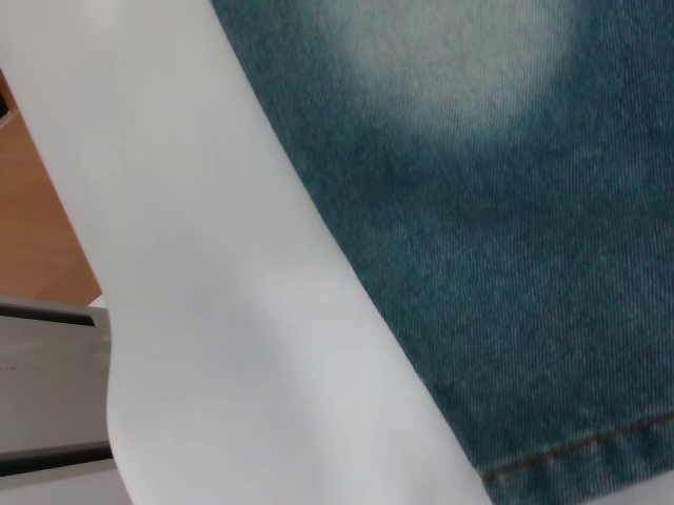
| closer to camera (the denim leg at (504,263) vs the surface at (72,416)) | The denim leg at (504,263) |
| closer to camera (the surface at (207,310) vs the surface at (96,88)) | The surface at (207,310) |
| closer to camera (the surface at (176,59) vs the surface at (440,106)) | The surface at (440,106) |
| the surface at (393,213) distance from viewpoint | 22.4 centimetres |
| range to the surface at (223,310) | 24.2 centimetres |
